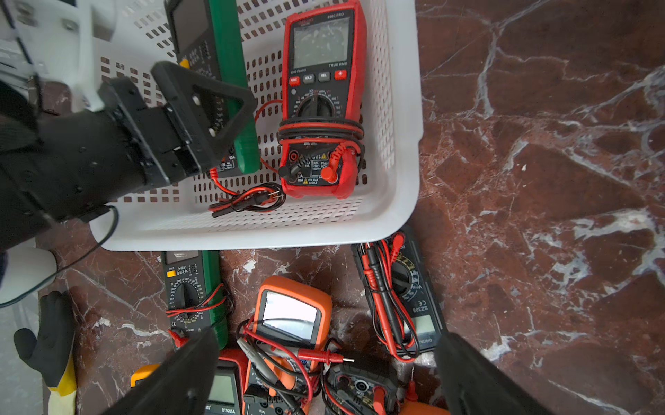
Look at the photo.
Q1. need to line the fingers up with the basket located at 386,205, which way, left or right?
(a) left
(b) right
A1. (b) right

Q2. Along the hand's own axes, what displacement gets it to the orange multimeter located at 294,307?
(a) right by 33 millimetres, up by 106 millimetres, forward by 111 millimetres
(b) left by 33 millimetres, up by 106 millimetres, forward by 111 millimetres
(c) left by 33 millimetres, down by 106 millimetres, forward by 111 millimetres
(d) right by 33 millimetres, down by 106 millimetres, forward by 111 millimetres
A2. (c) left by 33 millimetres, down by 106 millimetres, forward by 111 millimetres

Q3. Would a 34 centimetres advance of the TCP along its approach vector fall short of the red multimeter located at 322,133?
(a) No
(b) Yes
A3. (a) No

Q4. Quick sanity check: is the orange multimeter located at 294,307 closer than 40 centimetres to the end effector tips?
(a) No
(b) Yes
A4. (b) Yes

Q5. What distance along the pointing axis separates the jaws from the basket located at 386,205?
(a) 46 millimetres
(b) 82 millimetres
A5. (b) 82 millimetres

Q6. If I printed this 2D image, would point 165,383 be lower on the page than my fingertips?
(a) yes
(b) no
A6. (a) yes

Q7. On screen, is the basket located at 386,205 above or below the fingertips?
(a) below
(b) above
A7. (b) above

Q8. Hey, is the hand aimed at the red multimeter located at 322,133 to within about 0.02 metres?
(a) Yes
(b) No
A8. (b) No

